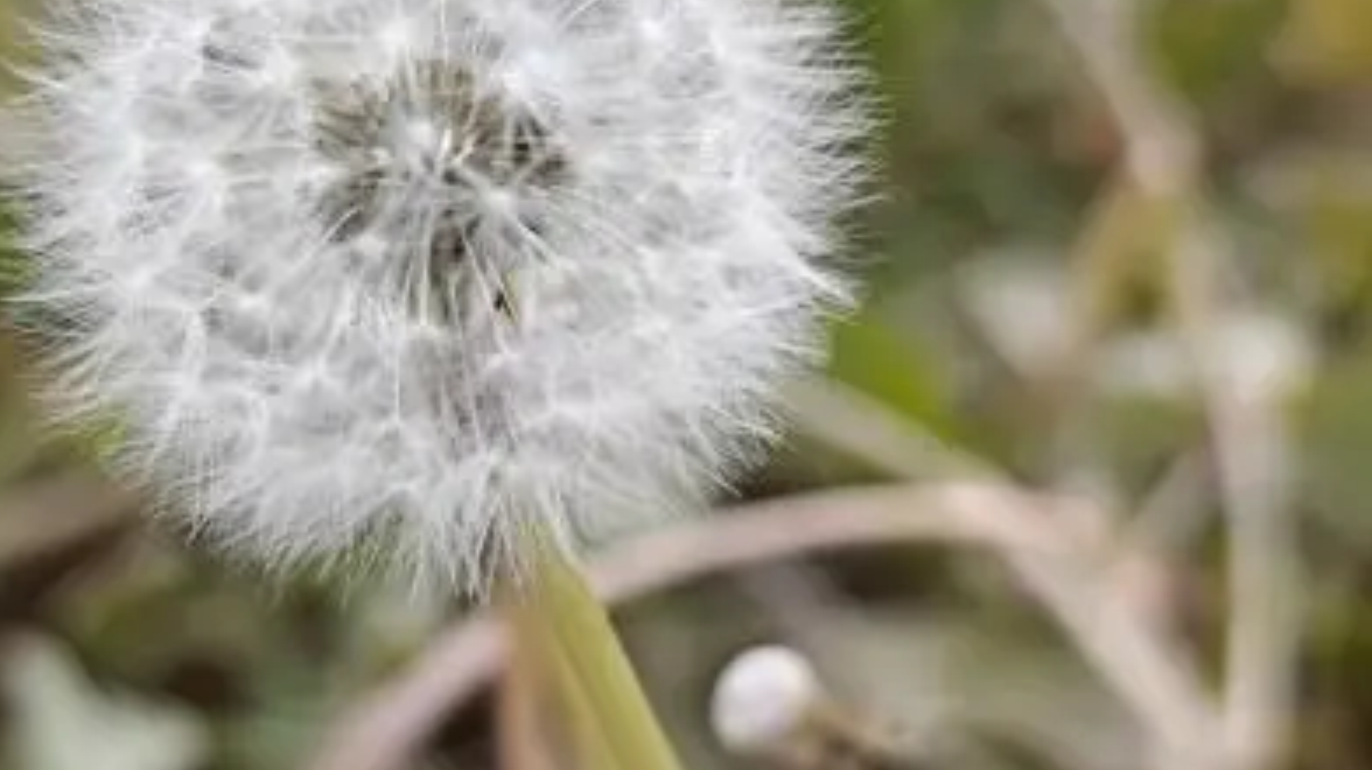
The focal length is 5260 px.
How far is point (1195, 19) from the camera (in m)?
0.424
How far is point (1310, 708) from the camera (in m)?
0.393
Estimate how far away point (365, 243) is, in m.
0.262
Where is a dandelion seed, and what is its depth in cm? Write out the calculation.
Pixel: (428, 187)
Edge pixels: (22, 229), (855, 138)
Apparent size = √((855 − 22)² + (229 − 138)²) = 838 px
Physical size ≈ 4.3 cm
Distance from the camera = focal length × physical size ÷ apparent size = 5260 × 4.3 ÷ 838 = 27.0 cm
